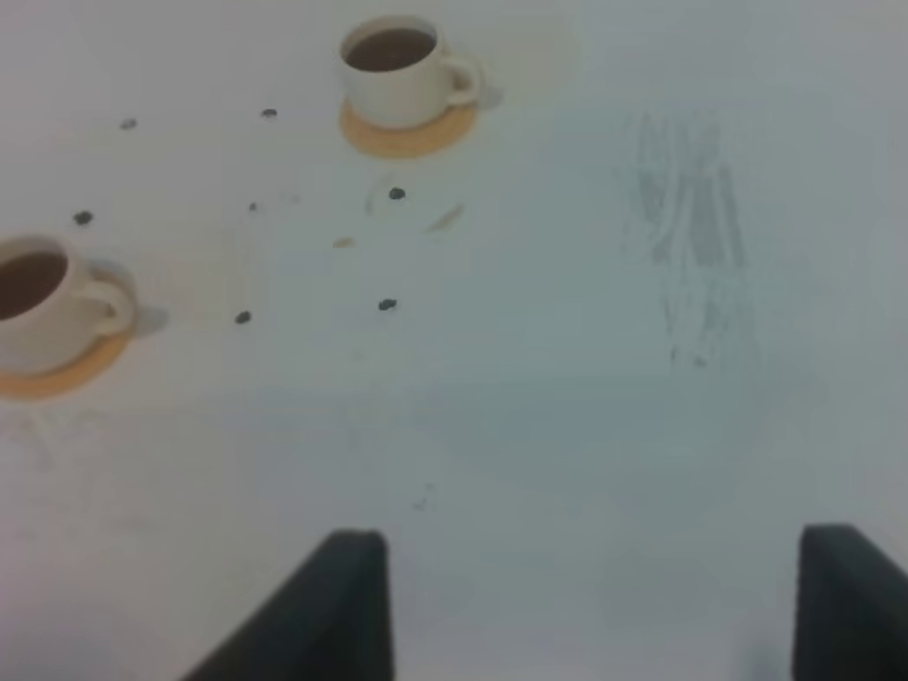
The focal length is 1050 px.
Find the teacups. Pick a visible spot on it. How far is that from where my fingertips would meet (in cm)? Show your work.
Where the fingertips would meet: at (580, 569), depth ≈ 12.0 cm
Teacups: at (44, 305), depth ≈ 43.6 cm
Ahead = object depth - fingertip depth = 43.6 - 12.0 = 31.6 cm
Right of the fingertips ≈ -21.3 cm
Down from the fingertips ≈ -3.0 cm
Total distance = √(ahead² + right² + down²) = √(31.6² + (-21.3)² + (-3.0)²) = 38.2 cm
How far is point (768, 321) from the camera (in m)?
0.453
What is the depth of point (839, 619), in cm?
10.2
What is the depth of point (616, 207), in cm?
50.7
